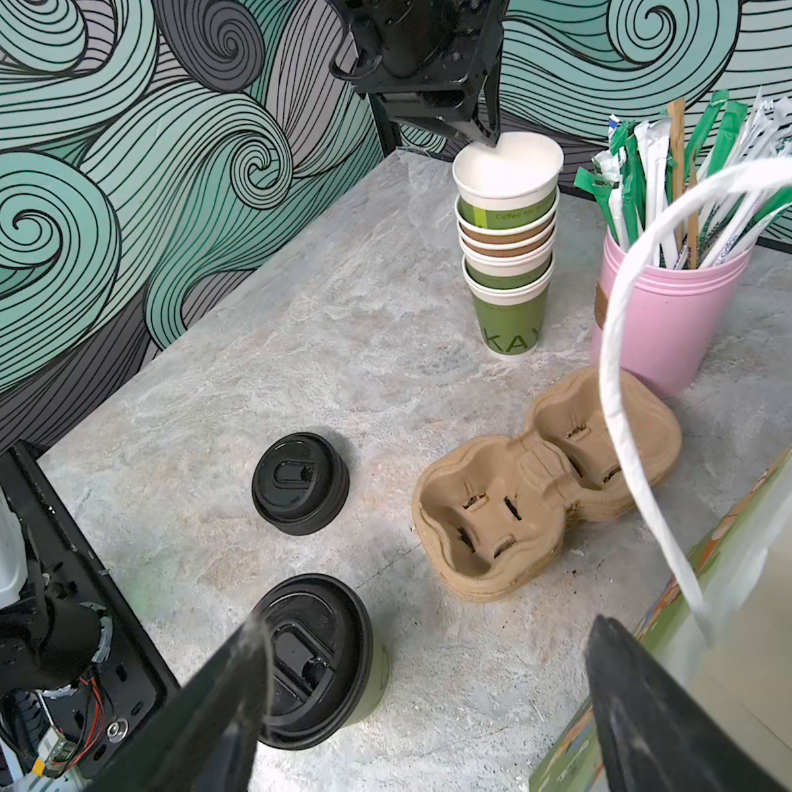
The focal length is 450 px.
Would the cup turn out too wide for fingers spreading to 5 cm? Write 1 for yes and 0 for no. 1
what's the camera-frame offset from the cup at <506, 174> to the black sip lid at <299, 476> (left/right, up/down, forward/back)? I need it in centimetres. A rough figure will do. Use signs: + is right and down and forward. [-18, 24, 7]
